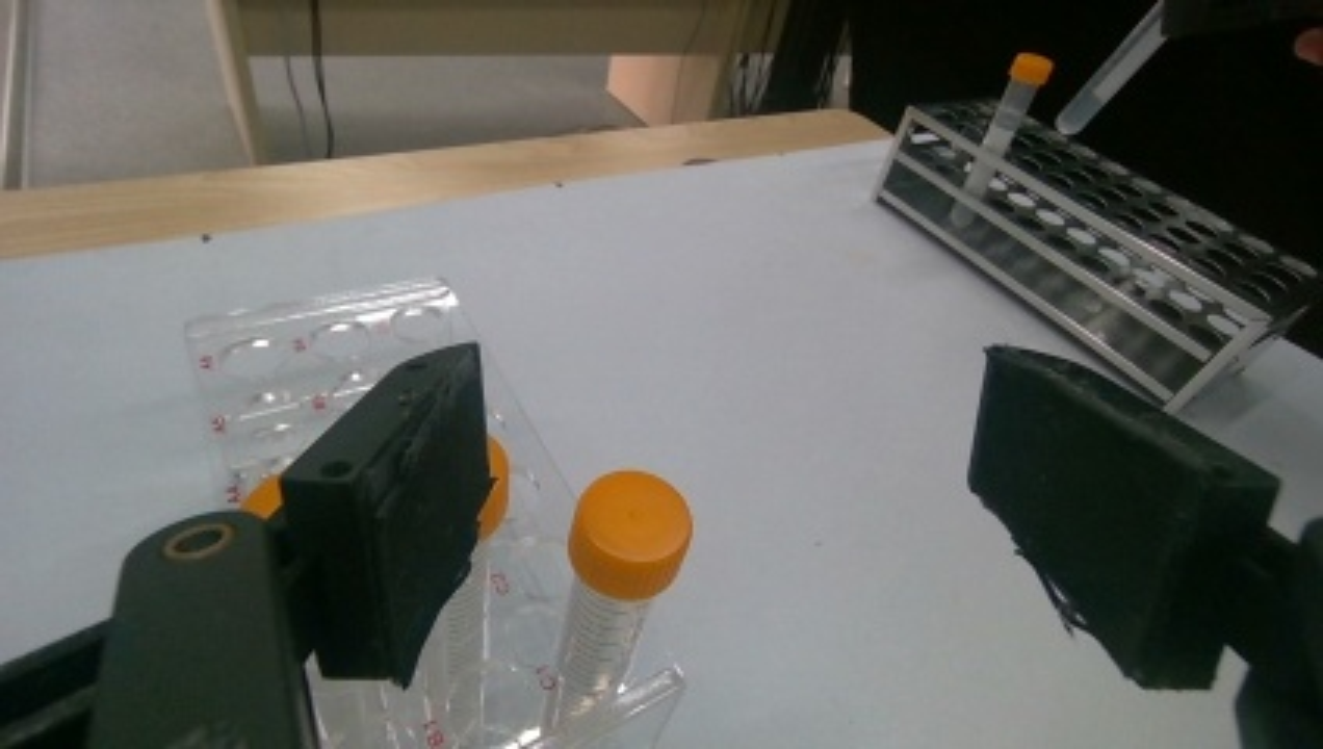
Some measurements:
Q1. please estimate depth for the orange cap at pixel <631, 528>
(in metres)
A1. around 0.116 metres

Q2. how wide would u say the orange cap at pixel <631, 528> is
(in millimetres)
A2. around 20 millimetres

